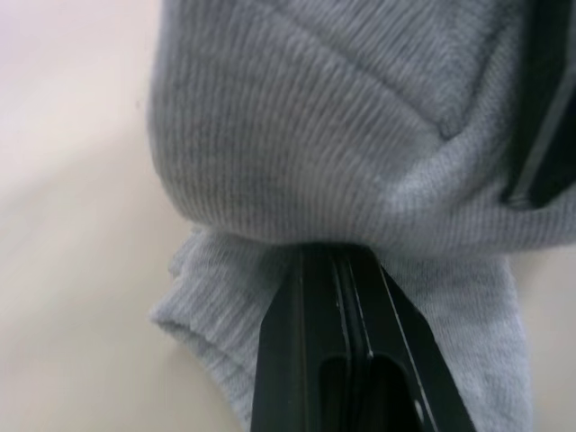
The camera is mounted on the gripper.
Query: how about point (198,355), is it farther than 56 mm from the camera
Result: yes
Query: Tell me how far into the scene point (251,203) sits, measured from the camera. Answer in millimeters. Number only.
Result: 64
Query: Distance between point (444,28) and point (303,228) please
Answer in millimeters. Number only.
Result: 40
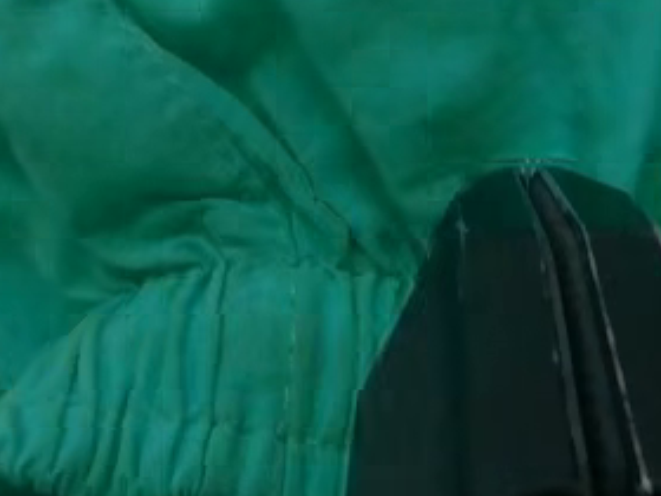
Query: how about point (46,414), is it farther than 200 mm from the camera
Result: no
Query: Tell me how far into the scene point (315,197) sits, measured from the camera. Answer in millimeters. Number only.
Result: 97
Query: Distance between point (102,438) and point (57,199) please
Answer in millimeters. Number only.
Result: 26
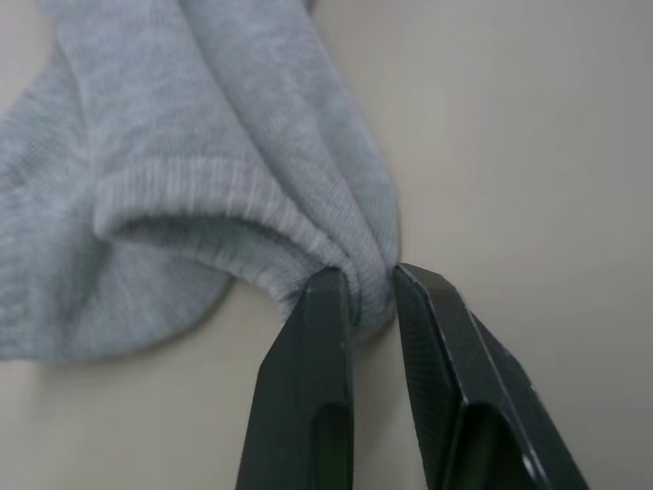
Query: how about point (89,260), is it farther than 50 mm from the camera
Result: yes
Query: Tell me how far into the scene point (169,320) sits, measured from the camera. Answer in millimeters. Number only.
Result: 99
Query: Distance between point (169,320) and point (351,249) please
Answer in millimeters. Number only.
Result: 48
